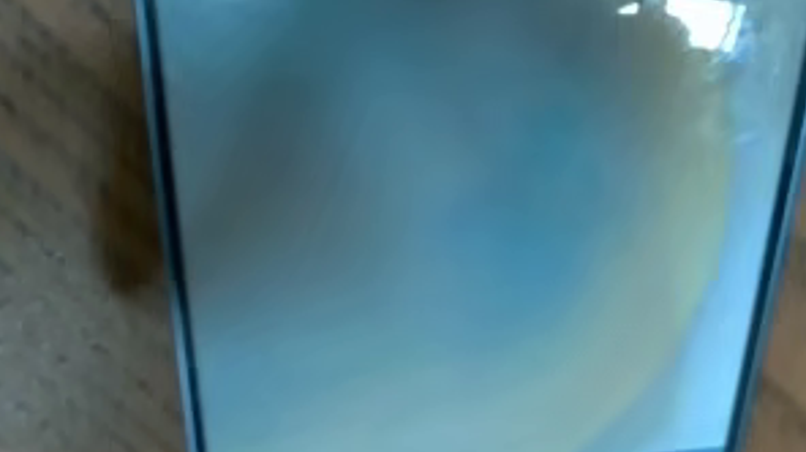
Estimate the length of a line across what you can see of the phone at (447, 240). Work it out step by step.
Real size ~ 7.5 cm
Edge pixels: (167, 240), (782, 240)
Size in pixels = 782 - 167 = 615 px
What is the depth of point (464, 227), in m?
0.11
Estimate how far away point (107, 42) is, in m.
0.11
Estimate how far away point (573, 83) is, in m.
0.10
